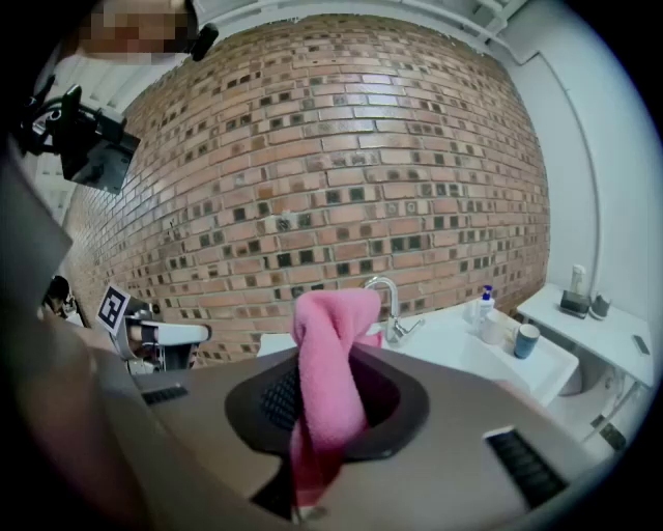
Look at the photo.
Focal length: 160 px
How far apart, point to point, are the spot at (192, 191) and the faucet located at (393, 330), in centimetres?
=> 90.7 cm
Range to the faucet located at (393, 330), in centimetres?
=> 49.4 cm
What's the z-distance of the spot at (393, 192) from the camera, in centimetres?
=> 47.6 cm
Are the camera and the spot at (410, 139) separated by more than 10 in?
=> Yes
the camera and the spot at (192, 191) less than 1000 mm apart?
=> Yes
